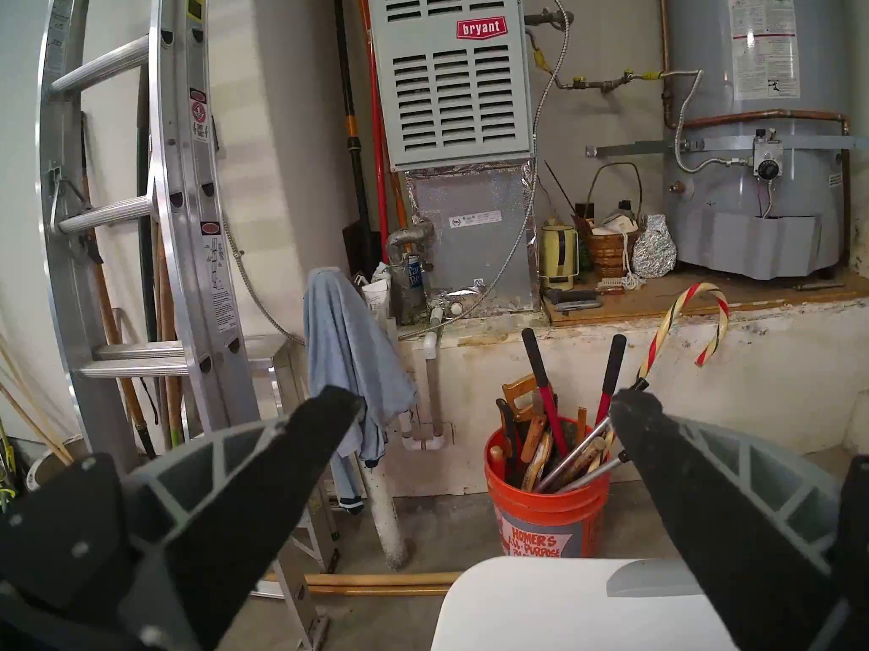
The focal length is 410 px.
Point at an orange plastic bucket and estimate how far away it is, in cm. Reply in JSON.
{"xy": [536, 525], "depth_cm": 91.0}
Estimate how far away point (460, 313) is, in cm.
128.1
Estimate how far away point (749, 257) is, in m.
1.134
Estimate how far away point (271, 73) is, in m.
0.940
